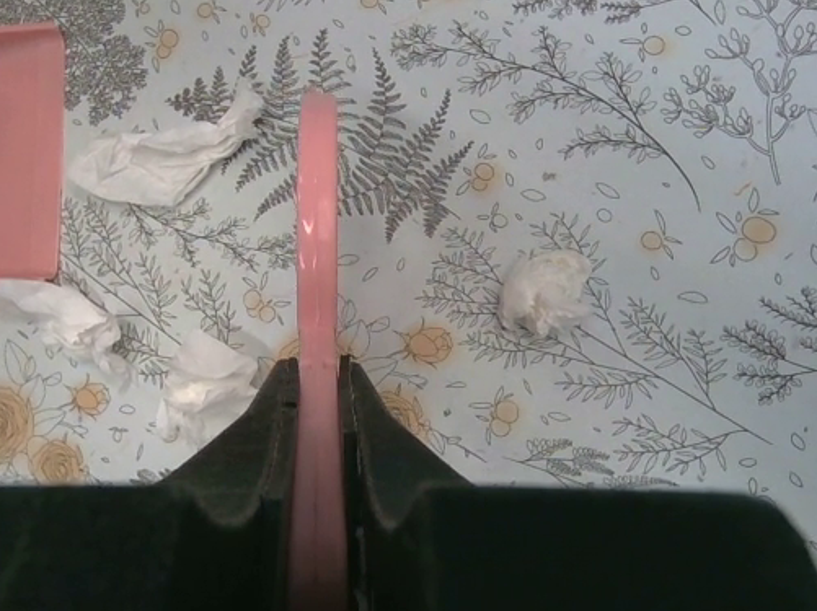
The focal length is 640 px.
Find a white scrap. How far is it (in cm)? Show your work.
Pixel: (543, 287)
Edges: (503, 291), (580, 295)
Apparent span = √((580 − 503)² + (295 − 291)²) = 77 px
Physical span ≈ 3.1 cm
Distance from the camera = focal length × physical span ÷ apparent span = 640 × 3.1 ÷ 77 = 25.8 cm
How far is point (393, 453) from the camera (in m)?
0.090
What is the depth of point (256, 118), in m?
0.323
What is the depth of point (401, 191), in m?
0.303
